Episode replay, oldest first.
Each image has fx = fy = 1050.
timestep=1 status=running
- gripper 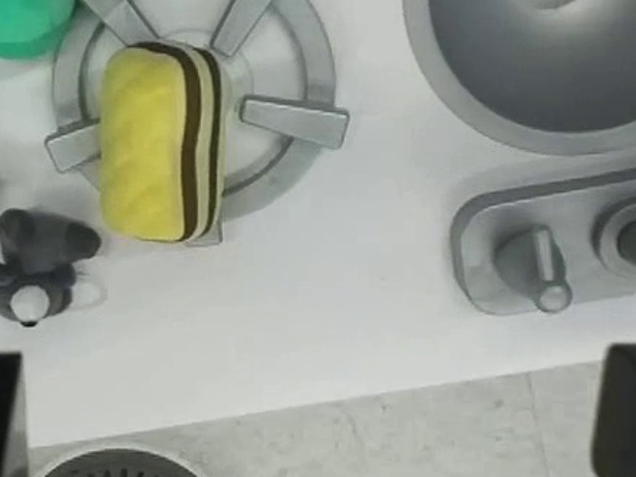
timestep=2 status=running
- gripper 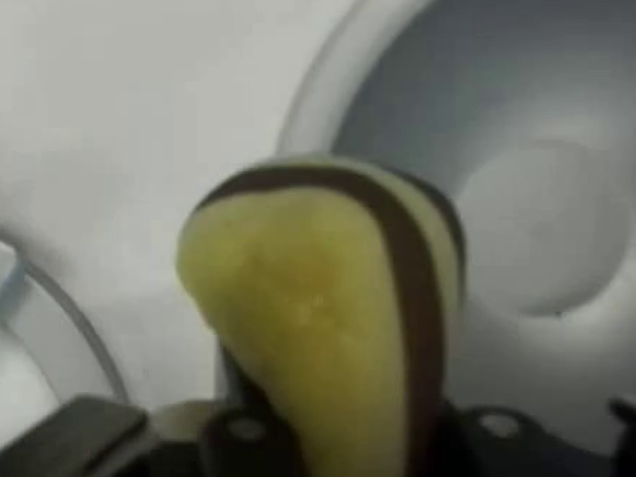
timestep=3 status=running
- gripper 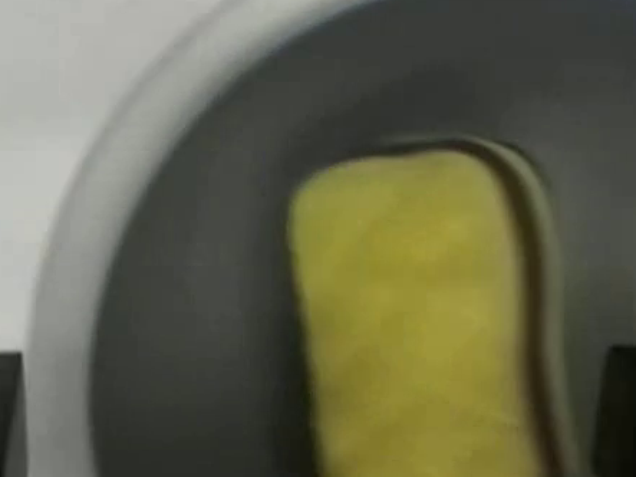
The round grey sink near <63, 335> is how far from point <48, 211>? approximately 2.4 cm
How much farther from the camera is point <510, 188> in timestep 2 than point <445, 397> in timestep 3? 7.8 cm
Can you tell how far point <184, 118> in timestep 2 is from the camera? approximately 24.6 cm
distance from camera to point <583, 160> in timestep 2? approximately 25.7 cm
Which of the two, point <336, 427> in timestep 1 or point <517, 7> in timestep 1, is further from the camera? point <336, 427> in timestep 1
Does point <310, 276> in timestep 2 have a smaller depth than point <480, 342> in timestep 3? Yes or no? yes
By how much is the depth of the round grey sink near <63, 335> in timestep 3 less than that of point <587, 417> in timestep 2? 7.2 cm
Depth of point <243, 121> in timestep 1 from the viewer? approximately 48.8 cm
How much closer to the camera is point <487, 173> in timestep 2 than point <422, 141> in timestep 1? 26.4 cm
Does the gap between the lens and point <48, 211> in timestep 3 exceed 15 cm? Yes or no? yes
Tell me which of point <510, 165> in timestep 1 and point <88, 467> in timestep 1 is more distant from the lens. point <88, 467> in timestep 1
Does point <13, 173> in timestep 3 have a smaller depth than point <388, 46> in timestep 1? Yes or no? yes
